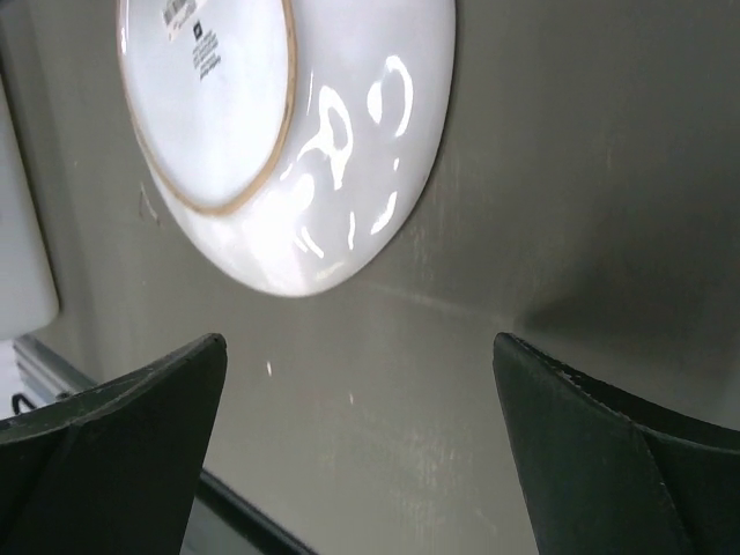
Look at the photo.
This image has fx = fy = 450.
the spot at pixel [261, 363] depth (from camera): 0.26 m
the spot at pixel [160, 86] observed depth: 0.21 m
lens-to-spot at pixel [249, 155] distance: 0.18 m
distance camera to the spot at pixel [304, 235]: 0.18 m
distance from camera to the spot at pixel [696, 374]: 0.13 m
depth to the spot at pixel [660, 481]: 0.07 m
